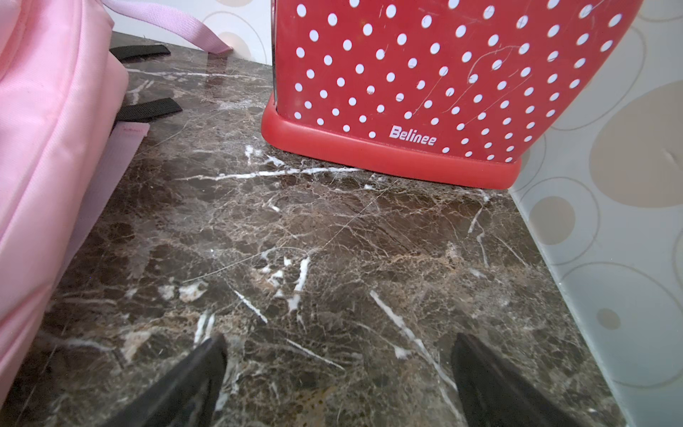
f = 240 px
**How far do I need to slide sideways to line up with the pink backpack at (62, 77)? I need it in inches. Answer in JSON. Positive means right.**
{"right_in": -6.5}

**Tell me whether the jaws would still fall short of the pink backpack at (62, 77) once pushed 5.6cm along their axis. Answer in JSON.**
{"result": true}

